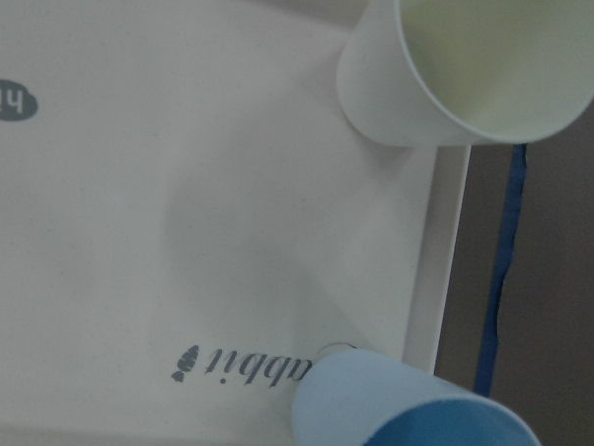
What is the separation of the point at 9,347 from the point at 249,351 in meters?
0.098

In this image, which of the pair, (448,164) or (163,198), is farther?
(448,164)

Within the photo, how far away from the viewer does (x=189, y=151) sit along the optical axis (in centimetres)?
19.9

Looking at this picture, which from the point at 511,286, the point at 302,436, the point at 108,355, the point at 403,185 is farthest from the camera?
the point at 511,286

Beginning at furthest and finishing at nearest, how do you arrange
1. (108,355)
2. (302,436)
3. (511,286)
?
(511,286) > (108,355) > (302,436)

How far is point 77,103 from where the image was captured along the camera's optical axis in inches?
7.40

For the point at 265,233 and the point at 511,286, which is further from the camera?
the point at 511,286

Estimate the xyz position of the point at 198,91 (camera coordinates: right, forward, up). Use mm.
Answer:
(-43, 200, 57)

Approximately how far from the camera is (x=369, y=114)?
0.609 feet

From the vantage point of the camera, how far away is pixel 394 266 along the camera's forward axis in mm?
223

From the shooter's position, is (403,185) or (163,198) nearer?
(163,198)

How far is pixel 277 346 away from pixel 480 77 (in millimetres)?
148

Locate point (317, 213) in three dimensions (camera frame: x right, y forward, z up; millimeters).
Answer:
(9, 213, 4)

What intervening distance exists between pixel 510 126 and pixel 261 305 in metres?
0.125

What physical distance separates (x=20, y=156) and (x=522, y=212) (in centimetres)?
23.9

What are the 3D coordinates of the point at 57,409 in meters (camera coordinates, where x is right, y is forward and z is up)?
(-0.100, 0.189, -0.078)

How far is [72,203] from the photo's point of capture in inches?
7.42

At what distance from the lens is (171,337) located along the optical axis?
19.9 centimetres

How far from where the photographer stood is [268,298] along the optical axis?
209 mm

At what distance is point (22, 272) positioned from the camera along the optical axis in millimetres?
184

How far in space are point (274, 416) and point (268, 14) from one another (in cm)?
18.3

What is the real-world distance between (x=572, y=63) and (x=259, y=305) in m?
0.153

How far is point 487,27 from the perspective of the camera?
184mm
